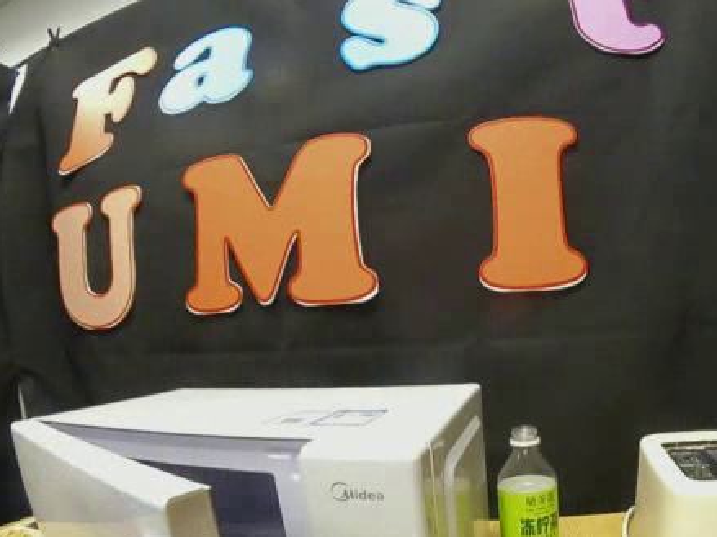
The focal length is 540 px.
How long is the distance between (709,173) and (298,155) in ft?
2.047

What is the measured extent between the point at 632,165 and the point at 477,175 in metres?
0.224

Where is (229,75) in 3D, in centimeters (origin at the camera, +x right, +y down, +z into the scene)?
(-25.6, -41.1, 90.0)

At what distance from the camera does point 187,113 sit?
0.916 metres

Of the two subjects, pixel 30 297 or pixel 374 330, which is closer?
pixel 374 330

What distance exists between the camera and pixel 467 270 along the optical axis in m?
0.702

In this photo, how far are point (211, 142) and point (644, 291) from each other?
0.753 m

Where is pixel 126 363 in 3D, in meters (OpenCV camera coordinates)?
(-0.434, 0.177, 0.877)

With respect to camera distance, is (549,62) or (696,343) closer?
(696,343)

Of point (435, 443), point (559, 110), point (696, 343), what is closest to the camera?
point (435, 443)

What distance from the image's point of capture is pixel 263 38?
0.893 metres

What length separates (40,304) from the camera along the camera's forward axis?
97.4cm

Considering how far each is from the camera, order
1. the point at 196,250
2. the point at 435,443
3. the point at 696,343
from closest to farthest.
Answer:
the point at 435,443
the point at 696,343
the point at 196,250

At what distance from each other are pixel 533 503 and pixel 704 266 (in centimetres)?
45.4

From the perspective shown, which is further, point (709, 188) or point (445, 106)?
point (445, 106)

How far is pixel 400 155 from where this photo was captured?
0.759 metres

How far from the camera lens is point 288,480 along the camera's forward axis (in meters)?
0.309

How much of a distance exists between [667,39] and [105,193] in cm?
105.8

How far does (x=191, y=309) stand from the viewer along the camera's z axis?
838mm

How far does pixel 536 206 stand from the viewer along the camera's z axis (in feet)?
2.248

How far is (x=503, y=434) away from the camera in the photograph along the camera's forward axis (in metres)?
0.652

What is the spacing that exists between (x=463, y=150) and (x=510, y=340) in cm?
31.7

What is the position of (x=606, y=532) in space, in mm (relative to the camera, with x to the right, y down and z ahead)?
(290, 362, 500)
